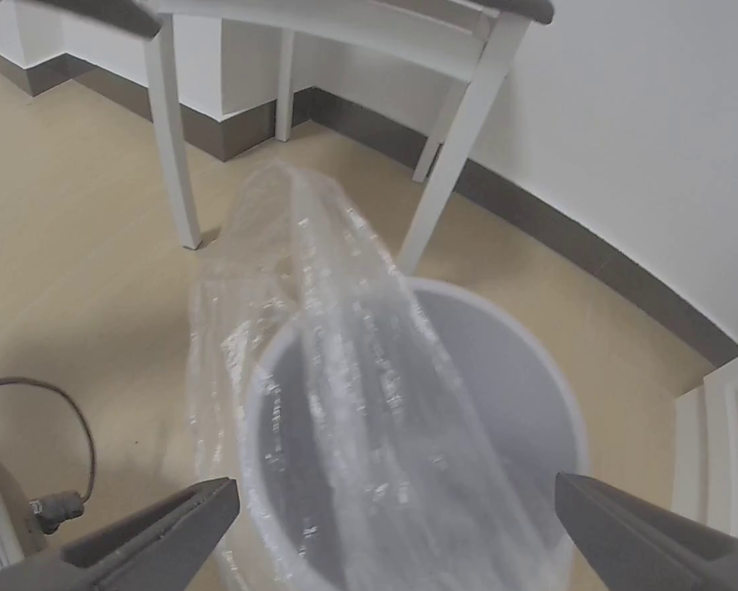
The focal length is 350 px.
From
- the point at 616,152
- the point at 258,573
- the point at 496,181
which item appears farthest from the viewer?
the point at 496,181

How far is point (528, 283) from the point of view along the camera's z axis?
2.120ft

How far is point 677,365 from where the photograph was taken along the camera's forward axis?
60.9cm

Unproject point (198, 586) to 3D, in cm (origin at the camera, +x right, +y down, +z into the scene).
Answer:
(-18.6, 30.2, 27.2)

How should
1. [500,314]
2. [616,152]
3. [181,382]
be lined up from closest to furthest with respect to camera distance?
[500,314]
[181,382]
[616,152]

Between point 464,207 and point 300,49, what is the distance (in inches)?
19.54

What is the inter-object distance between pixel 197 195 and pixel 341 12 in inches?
18.46

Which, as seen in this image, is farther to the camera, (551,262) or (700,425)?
(551,262)

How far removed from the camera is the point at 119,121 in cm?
70.4

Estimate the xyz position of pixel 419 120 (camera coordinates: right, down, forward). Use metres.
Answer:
(0.106, -0.381, 0.701)

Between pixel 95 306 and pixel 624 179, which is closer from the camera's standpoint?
pixel 95 306

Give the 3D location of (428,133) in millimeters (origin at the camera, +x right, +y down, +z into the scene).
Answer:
(126, -356, 709)

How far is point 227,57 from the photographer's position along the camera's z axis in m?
0.522

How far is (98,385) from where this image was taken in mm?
371

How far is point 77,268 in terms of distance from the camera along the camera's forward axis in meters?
0.458

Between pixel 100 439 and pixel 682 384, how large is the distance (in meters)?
1.058

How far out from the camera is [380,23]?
24.4 centimetres

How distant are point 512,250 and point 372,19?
1.843 ft

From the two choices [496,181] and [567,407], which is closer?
[567,407]

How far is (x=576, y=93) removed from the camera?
508 mm

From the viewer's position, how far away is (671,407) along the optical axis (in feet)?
1.750

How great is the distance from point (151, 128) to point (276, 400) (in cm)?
82.9

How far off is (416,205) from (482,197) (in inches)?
6.42
